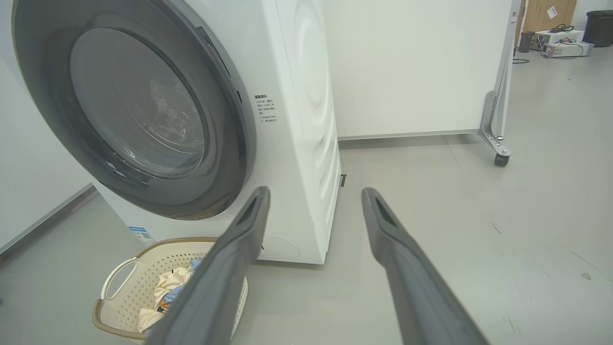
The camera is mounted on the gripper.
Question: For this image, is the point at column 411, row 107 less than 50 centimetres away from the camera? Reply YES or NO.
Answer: NO

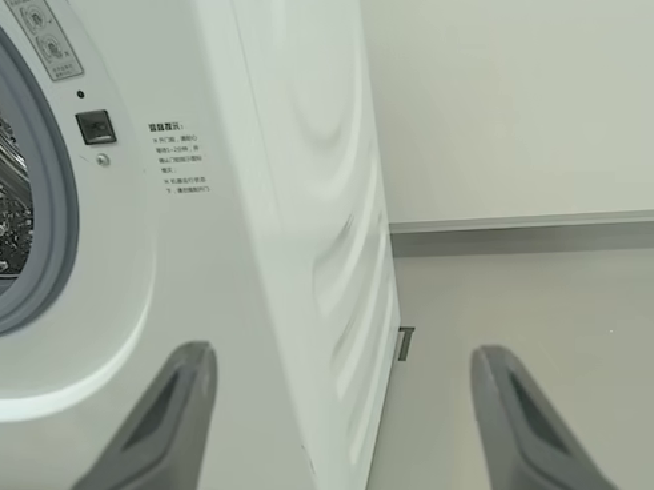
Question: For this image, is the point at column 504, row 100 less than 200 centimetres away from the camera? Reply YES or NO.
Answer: YES

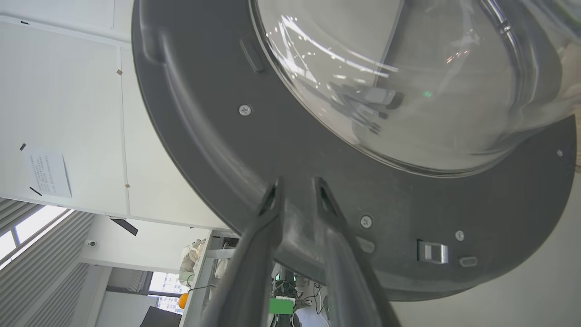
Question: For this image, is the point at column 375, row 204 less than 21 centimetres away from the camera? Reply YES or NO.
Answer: YES

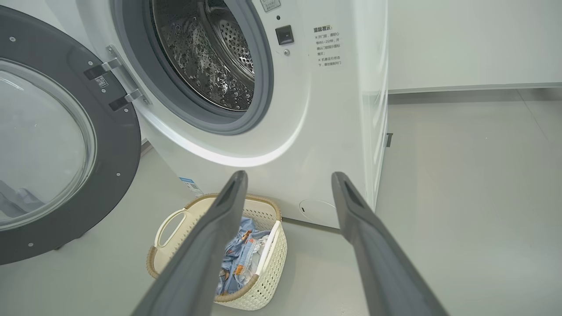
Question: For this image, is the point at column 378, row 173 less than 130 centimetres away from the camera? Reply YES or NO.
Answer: YES

